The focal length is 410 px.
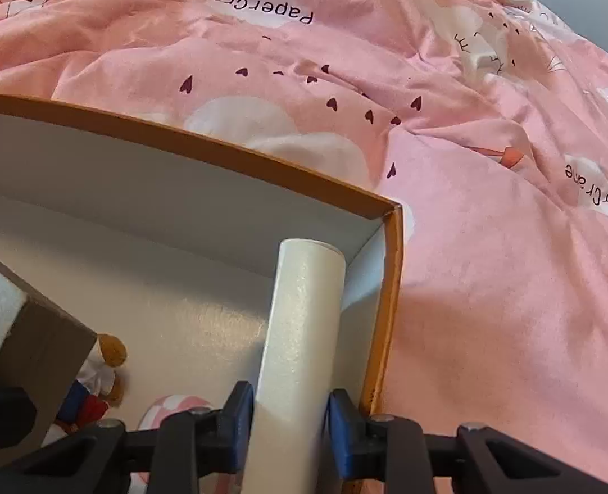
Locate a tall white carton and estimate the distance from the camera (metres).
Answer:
(302, 345), 0.130 metres

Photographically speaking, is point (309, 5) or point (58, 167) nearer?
point (58, 167)

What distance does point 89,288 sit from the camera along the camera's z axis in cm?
23.6

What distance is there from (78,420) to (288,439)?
113 mm

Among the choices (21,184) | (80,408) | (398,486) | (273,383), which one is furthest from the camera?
(21,184)

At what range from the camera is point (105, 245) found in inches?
9.96

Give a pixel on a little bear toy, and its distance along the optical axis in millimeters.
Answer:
(100,374), 185 millimeters

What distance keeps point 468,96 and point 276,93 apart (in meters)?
0.223

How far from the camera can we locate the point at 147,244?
26.2 cm

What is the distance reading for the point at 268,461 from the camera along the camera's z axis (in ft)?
0.369

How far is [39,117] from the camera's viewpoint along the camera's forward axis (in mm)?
174

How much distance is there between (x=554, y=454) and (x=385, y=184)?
0.734ft

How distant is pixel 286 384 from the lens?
0.124 m

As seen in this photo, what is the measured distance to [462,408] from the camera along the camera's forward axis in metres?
0.203

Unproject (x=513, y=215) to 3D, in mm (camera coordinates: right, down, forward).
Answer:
(146, -25, 269)

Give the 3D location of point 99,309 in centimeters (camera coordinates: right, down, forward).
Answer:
(-12.3, 3.5, 23.1)

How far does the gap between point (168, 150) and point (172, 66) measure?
16.5 centimetres

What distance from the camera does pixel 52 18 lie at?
28.8cm

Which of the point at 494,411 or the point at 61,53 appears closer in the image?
the point at 494,411
